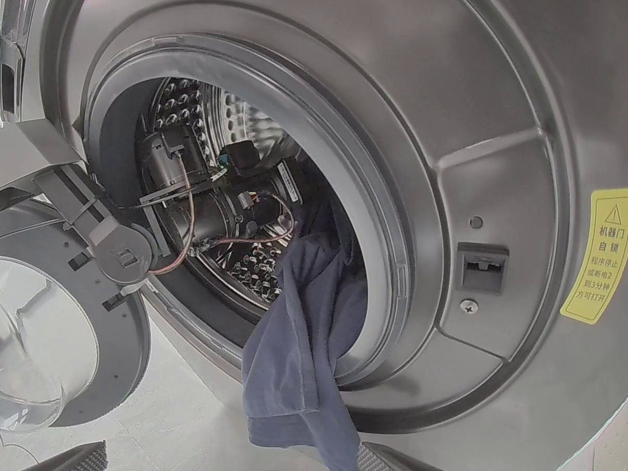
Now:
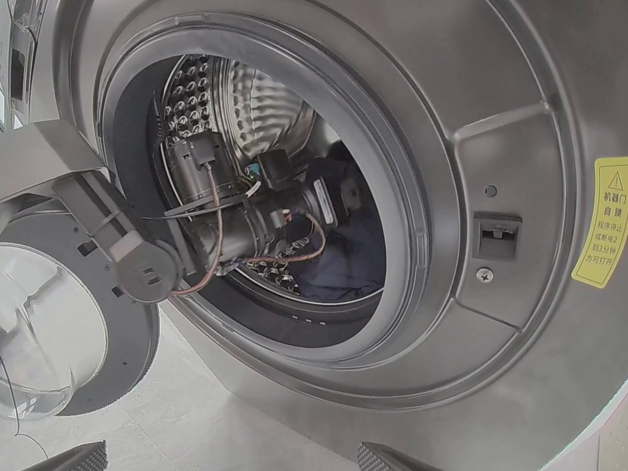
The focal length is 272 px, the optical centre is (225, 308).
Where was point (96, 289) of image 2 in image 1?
[86, 302]
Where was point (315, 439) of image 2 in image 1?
[307, 452]
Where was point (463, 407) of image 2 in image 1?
[449, 431]
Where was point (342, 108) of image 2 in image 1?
[318, 135]
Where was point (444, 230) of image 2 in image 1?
[426, 259]
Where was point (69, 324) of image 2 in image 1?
[60, 337]
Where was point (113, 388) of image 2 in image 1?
[104, 400]
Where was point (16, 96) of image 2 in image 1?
[8, 109]
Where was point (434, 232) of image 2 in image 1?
[415, 261]
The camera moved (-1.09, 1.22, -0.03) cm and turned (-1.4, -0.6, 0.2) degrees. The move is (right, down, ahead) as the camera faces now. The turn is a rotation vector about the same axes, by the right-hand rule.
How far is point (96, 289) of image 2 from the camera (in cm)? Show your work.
In image 1: (86, 302)
Lens distortion: too large to triangulate
Depth ≈ 38.4 cm
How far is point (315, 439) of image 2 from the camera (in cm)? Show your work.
In image 1: (307, 452)
Lens distortion: too large to triangulate
Depth ≈ 49.3 cm
